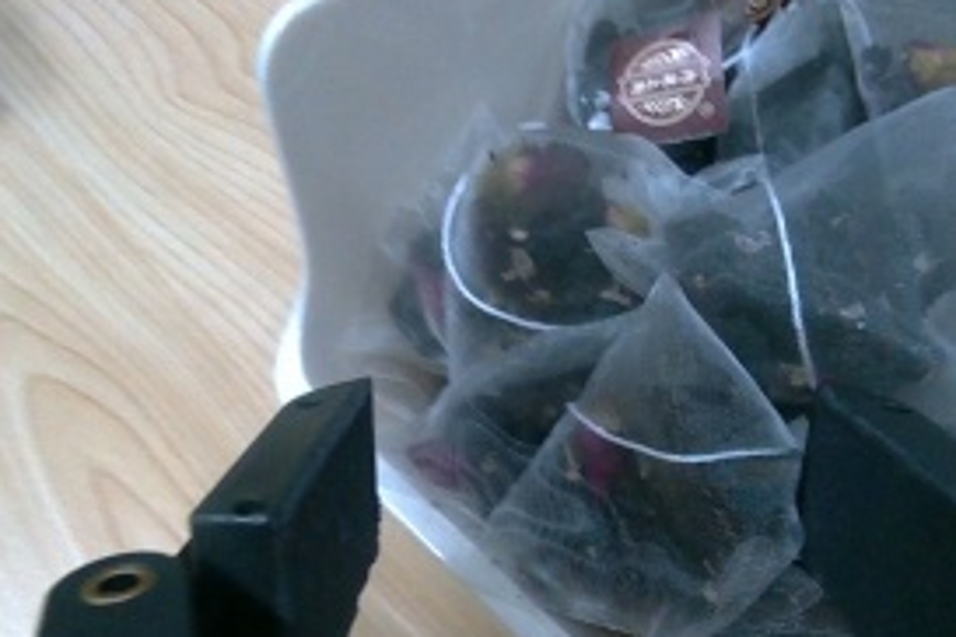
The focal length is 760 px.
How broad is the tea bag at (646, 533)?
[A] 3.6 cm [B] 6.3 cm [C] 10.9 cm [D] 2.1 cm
[A] 3.6 cm
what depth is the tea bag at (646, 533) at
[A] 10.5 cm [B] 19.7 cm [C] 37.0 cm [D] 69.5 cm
[A] 10.5 cm
